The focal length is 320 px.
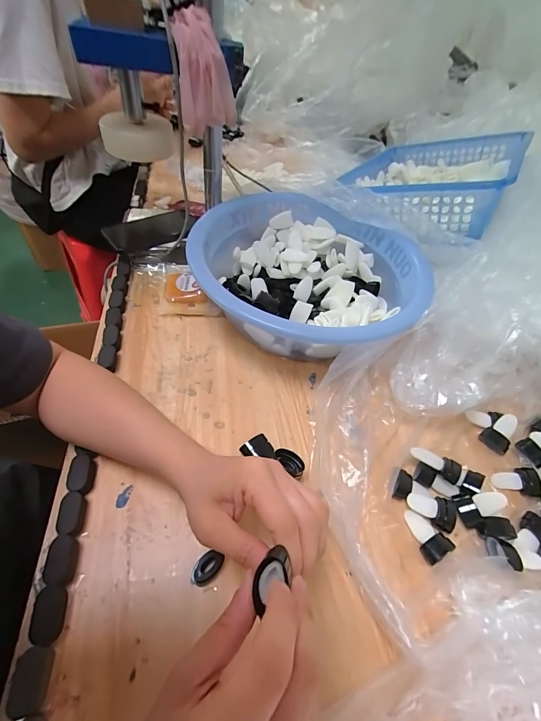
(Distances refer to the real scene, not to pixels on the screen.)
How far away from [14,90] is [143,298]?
47.4 cm

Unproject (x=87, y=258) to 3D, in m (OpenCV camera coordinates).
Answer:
(-0.518, -0.287, 0.907)

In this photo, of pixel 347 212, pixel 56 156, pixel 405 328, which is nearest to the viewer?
pixel 405 328

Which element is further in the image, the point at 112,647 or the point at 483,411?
the point at 483,411

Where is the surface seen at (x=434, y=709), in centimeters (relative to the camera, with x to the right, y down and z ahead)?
(11.7, 25.0, 22.9)

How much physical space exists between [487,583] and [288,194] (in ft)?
1.92

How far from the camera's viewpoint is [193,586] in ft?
0.94

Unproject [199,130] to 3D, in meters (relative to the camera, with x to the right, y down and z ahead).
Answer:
(-0.096, -0.309, 0.431)

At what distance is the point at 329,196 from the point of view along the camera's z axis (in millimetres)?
543

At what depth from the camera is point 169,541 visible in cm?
30.8

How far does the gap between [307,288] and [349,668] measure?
47.1cm

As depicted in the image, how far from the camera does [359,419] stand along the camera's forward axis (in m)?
0.39

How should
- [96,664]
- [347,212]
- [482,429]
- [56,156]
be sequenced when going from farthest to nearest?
[56,156] → [347,212] → [482,429] → [96,664]

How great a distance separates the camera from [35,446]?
1.594ft

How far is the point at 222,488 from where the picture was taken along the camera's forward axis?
0.22 metres

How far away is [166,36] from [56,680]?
0.63m

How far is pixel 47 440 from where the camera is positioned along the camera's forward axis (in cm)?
49.5

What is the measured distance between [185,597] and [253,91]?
142.7cm

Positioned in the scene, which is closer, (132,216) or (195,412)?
(195,412)

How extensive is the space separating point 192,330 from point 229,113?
293mm

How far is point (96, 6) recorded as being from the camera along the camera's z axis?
0.39m

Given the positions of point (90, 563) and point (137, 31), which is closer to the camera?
point (90, 563)

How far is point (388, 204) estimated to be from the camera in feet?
1.79
